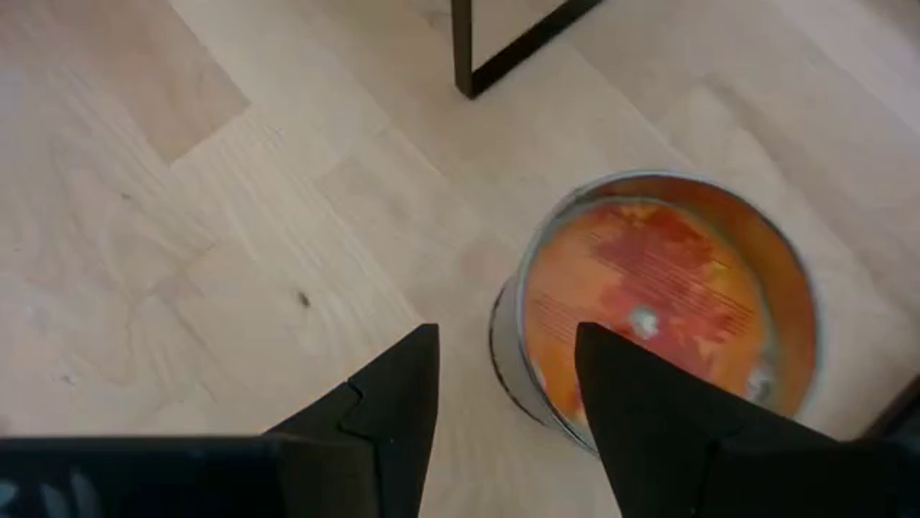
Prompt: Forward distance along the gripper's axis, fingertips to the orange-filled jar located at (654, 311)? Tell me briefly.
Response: 29mm forward.

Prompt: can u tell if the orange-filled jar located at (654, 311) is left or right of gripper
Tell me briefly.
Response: The orange-filled jar located at (654, 311)? right.

